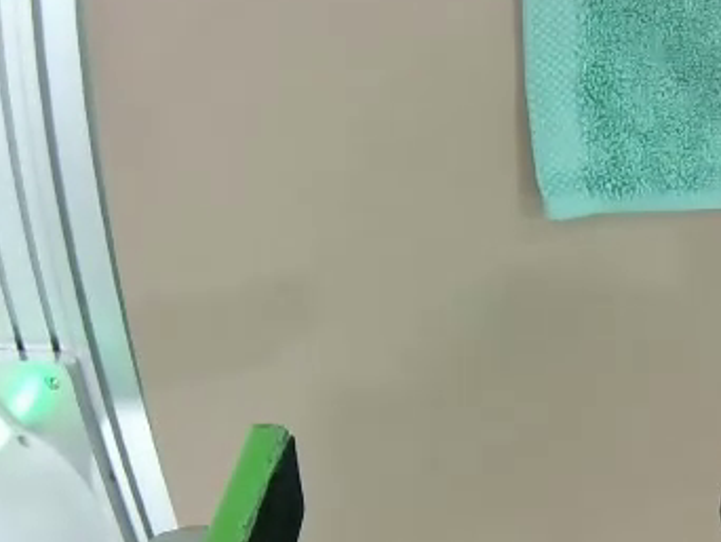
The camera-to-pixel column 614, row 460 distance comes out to 308 millimetres.
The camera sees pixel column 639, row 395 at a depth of 294 millimetres.
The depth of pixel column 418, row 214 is 275 millimetres.
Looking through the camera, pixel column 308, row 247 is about 286 millimetres away.
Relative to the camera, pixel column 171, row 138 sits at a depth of 275 millimetres.
